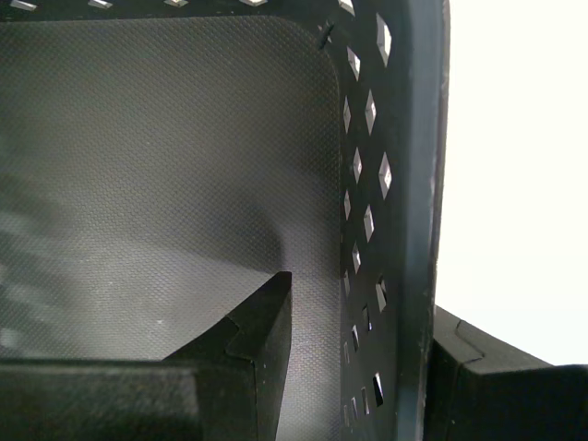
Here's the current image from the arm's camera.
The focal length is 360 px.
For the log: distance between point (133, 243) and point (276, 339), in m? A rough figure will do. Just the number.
0.06
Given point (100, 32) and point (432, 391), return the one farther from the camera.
point (100, 32)
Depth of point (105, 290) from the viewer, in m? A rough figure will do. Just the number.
0.12
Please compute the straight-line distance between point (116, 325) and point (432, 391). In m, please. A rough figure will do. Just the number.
0.10
